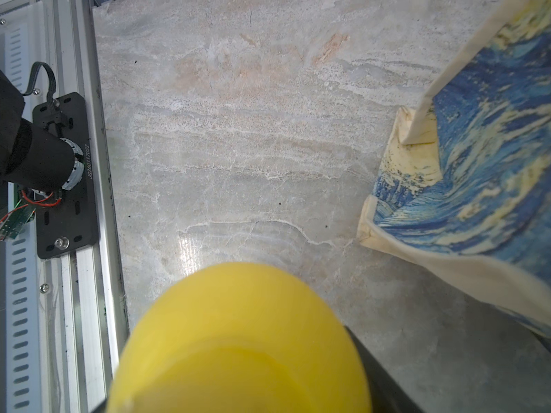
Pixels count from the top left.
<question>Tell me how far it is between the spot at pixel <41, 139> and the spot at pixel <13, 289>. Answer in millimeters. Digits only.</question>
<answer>170</answer>
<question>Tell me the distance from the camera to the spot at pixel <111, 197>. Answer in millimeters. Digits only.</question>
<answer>275</answer>
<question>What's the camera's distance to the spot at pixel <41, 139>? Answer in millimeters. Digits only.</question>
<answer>230</answer>
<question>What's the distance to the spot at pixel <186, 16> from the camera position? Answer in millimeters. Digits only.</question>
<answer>324</answer>
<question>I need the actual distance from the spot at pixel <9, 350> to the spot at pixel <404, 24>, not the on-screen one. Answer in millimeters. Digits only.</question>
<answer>582</answer>
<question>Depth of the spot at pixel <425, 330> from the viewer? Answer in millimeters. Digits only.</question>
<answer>222</answer>
